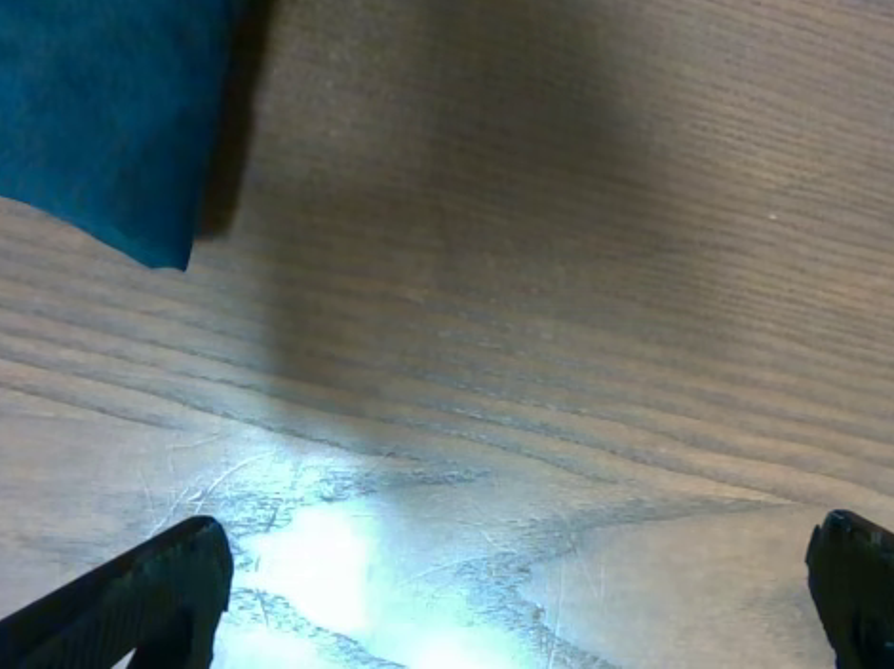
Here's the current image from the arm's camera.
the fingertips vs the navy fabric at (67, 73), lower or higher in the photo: lower
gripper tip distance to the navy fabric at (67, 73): 13.1 cm
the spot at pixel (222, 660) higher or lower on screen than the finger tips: lower
